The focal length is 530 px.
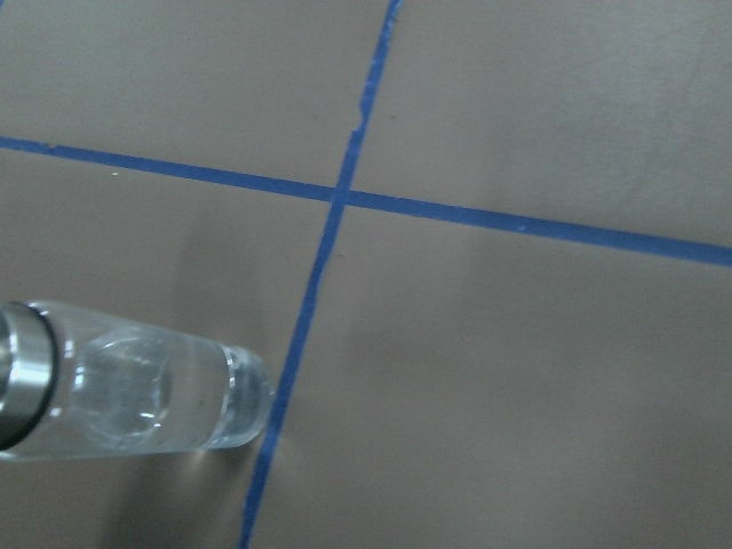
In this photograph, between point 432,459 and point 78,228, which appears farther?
point 78,228

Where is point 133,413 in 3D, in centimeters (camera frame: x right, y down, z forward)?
(-10.0, 6.0, 22.5)

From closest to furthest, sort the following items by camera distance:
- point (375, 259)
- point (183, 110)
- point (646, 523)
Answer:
1. point (646, 523)
2. point (375, 259)
3. point (183, 110)

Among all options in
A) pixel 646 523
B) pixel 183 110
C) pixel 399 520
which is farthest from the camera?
pixel 183 110

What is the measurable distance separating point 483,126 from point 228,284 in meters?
0.190

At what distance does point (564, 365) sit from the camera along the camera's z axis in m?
0.276

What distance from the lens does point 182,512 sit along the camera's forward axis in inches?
12.63

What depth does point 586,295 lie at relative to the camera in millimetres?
280

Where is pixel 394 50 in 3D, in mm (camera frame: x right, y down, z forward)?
(18, -147, 351)

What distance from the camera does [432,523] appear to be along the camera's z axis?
0.909 feet

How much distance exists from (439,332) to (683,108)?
0.592 feet

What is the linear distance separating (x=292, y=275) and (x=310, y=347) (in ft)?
0.158

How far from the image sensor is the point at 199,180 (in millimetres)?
376

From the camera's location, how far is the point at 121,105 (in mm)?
417

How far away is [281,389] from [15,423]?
15.2 centimetres

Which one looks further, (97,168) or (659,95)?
(97,168)

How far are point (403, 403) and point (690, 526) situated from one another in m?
0.147

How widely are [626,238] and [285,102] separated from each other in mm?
236

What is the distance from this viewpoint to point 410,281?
311 millimetres

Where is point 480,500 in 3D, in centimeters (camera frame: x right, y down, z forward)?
(5.9, 11.7, 27.3)

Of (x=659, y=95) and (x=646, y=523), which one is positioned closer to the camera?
(x=646, y=523)

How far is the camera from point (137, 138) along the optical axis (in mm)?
403

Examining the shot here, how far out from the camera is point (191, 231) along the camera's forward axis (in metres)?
0.368
